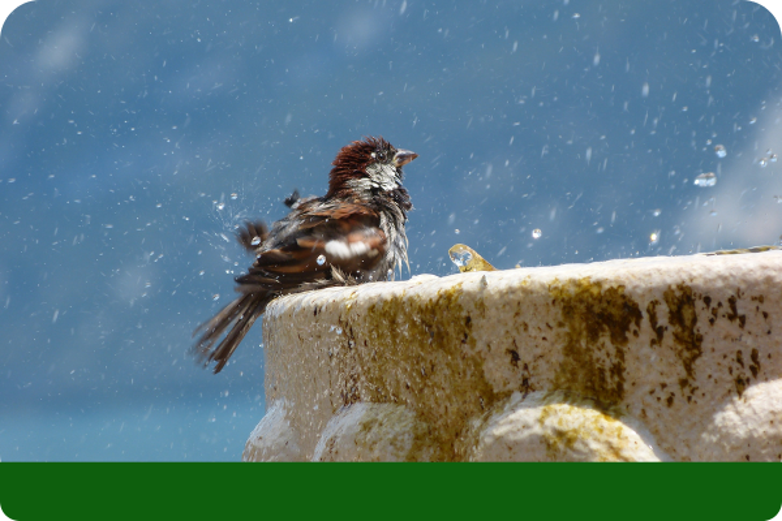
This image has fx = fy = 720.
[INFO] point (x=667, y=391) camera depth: 15.0 cm.
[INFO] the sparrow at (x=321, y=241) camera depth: 29.3 cm.
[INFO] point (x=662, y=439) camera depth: 15.1 cm.
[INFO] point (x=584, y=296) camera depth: 15.6 cm.
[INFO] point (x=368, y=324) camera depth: 18.3 cm.
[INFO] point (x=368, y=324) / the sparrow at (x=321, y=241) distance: 11.5 cm.
